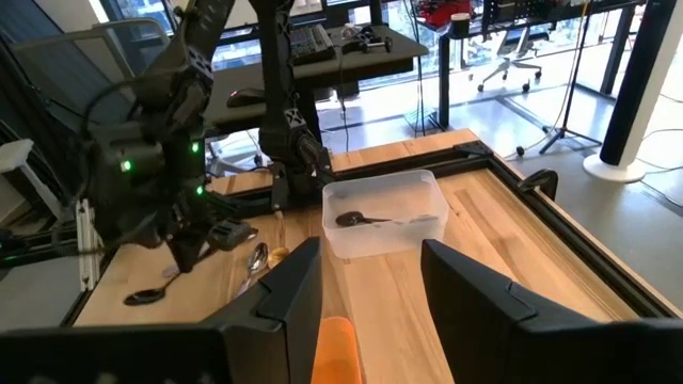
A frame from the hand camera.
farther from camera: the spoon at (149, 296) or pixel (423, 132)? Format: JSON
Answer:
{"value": "pixel (423, 132)"}
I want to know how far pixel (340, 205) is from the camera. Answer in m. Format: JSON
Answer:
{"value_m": 0.621}
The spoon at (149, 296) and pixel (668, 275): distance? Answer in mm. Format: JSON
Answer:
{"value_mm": 1858}
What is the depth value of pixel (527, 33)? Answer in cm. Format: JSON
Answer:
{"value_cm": 303.8}
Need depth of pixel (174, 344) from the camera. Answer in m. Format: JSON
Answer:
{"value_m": 0.034}
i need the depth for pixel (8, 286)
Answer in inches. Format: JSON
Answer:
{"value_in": 23.5}
